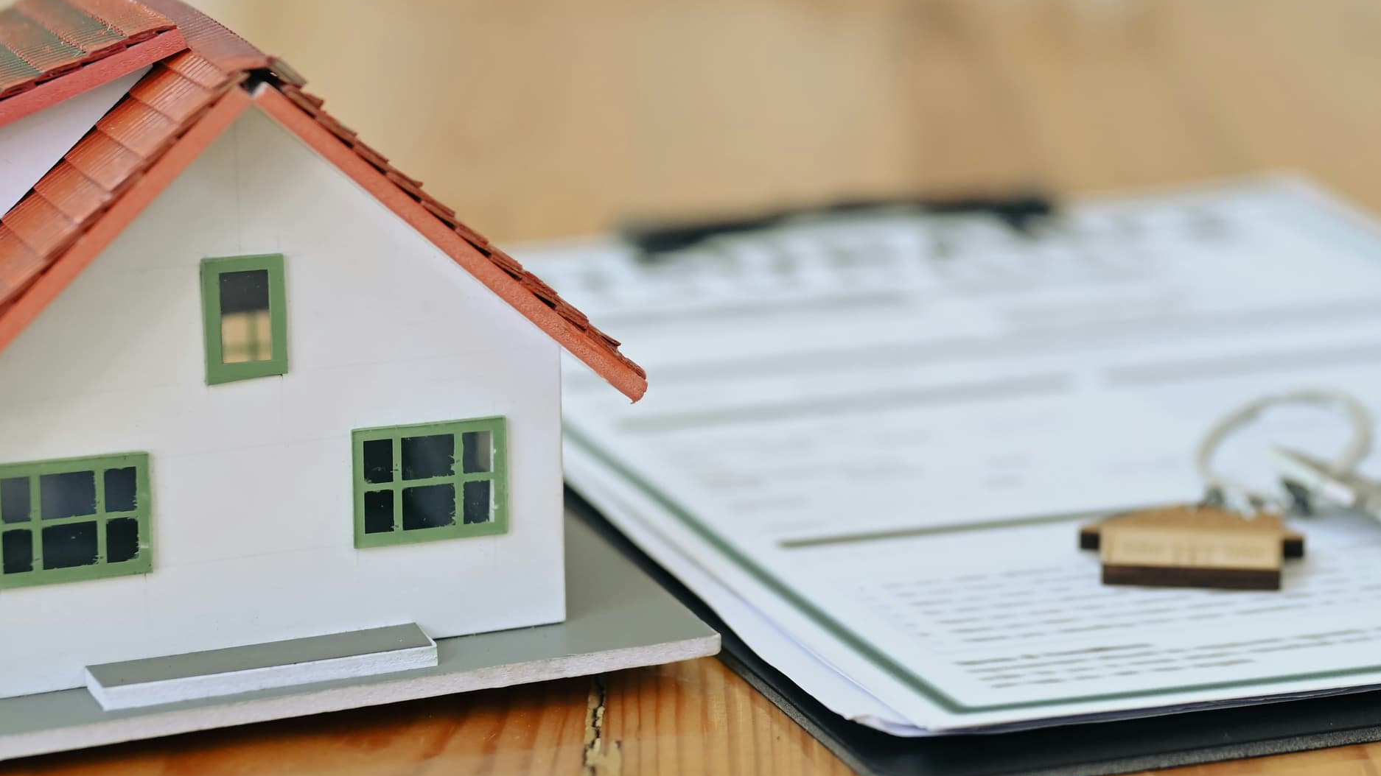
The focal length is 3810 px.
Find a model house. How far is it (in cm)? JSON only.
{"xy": [153, 358], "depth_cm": 52.7}
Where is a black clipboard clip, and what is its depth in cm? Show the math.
Position in the image: (833, 210)
Opposite edges: (623, 233), (1053, 205)
Apparent size = √((1053 - 623)² + (233 - 205)²) = 431 px
Physical size ≈ 8.8 cm
Distance from the camera = focal length · physical size / apparent size = 3810 · 8.8 / 431 = 77.8 cm
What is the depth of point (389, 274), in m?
0.536
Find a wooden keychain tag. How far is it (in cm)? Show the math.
Position in the image: (1194, 547)
Opposite edges: (1085, 544), (1305, 550)
Apparent size = √((1305 - 1085)² + (550 - 544)²) = 220 px
Physical size ≈ 3.3 cm
Distance from the camera = focal length · physical size / apparent size = 3810 · 3.3 / 220 = 57.1 cm
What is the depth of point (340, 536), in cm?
53.6
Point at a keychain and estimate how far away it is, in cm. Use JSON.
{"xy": [1260, 533], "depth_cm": 57.5}
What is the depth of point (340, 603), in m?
0.538
